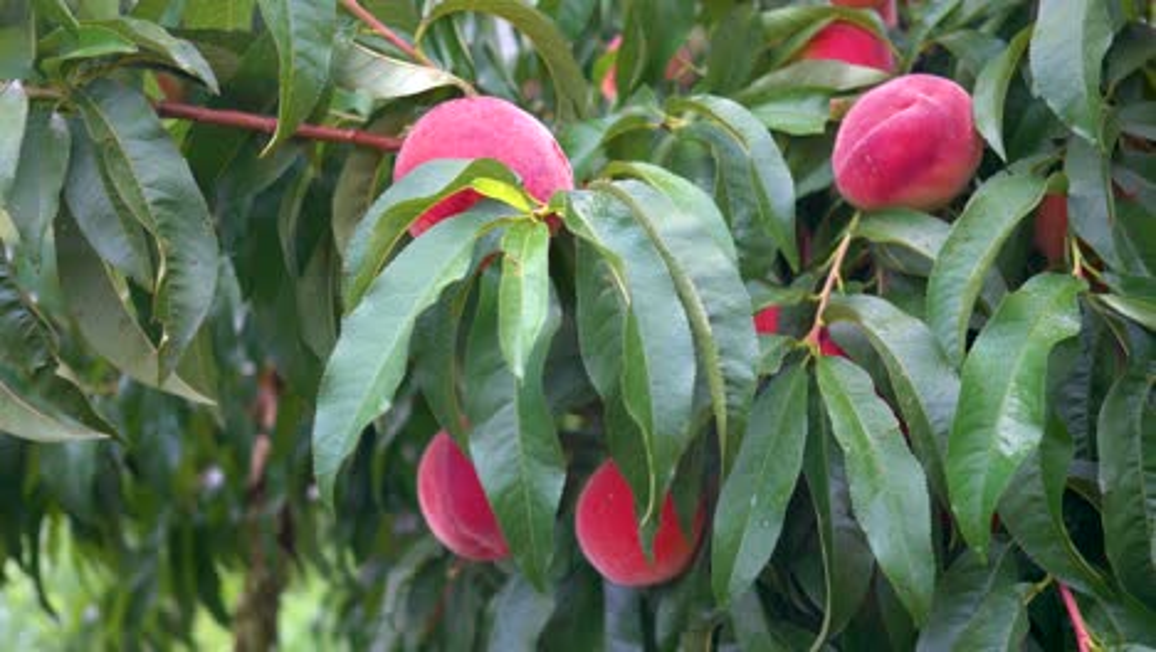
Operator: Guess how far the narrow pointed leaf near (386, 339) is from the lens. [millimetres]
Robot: 1034 mm.
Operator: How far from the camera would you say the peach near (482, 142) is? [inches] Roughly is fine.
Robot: 46 in.
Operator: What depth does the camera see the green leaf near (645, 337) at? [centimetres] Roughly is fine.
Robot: 104 cm.
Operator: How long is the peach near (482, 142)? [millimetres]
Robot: 76 mm.
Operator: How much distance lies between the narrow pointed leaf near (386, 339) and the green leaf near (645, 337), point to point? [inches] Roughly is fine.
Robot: 4 in.
